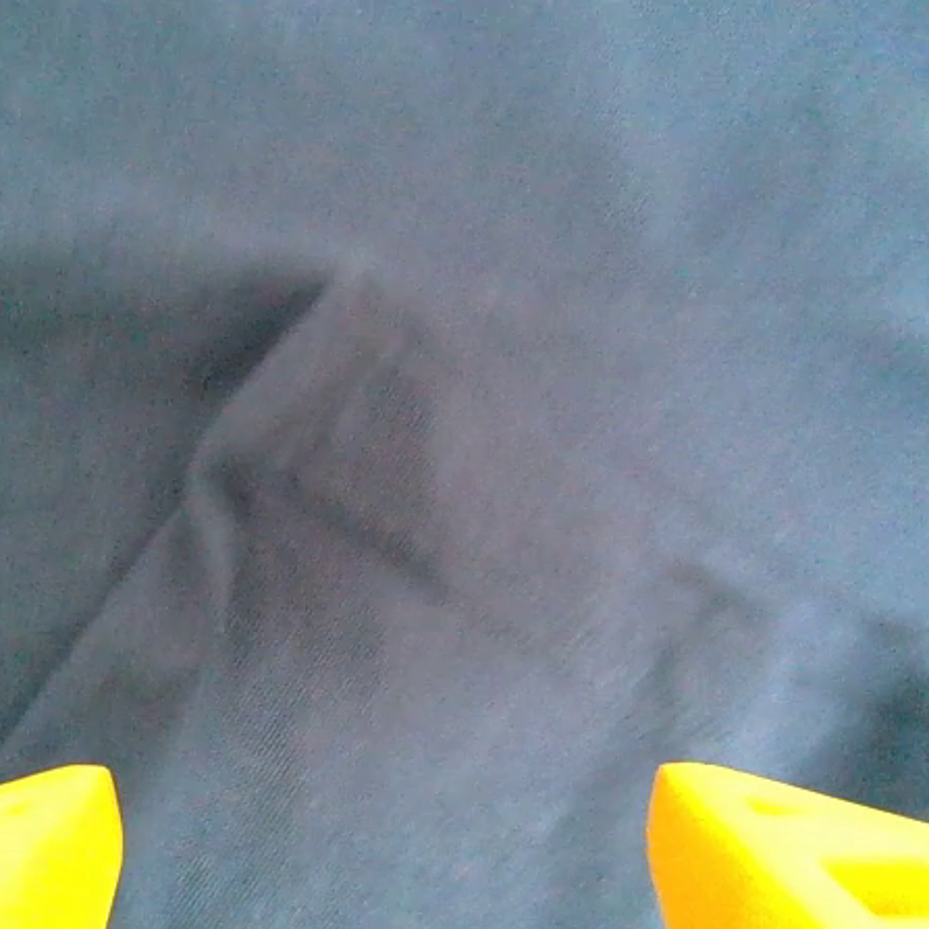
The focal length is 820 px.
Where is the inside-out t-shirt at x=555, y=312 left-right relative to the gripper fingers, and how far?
Maybe 29 mm to the right.

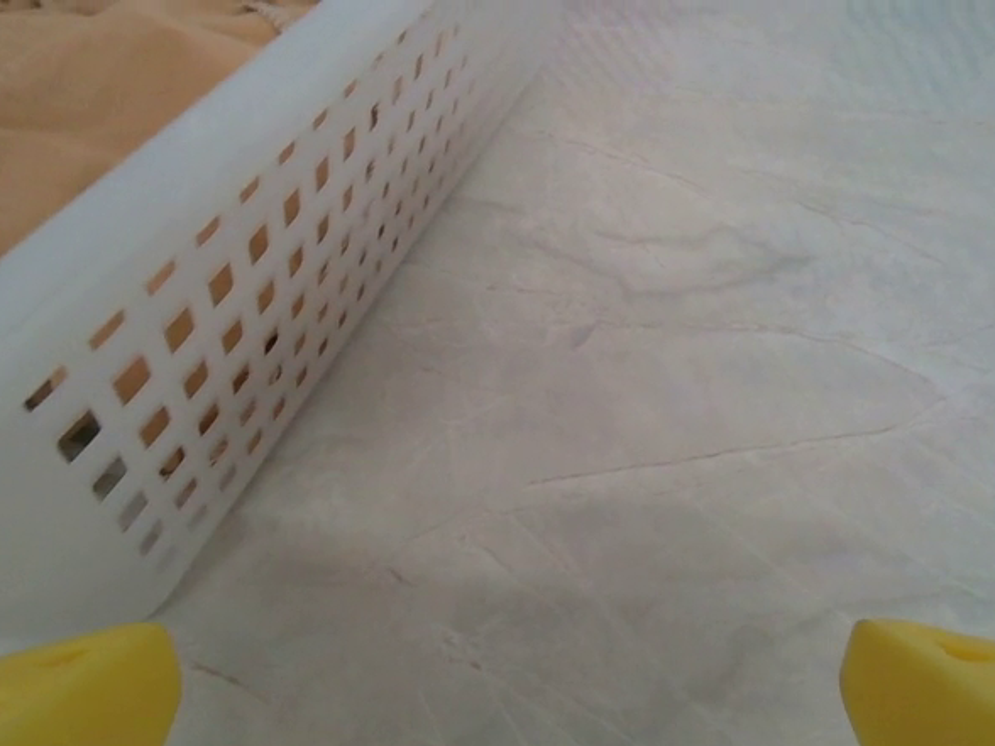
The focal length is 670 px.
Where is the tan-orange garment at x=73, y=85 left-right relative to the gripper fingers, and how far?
Maybe 84 mm to the left.

